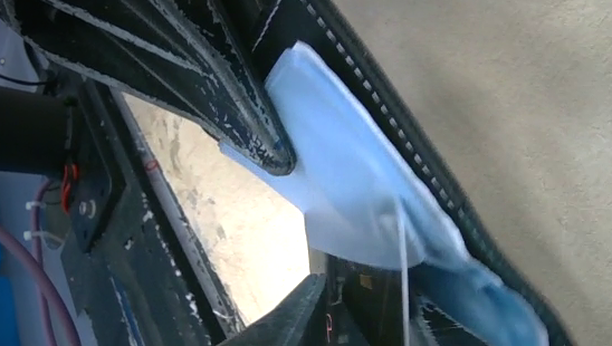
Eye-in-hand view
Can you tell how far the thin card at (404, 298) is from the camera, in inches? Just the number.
4.4
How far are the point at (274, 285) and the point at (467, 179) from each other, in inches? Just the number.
4.3
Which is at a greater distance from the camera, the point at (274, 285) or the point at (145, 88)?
point at (274, 285)
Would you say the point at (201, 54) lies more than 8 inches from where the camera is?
Nope.
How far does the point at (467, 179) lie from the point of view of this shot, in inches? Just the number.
6.1
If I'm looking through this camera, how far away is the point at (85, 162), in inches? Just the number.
15.0
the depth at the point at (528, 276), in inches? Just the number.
5.3
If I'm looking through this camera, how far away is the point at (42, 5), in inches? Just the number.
5.3
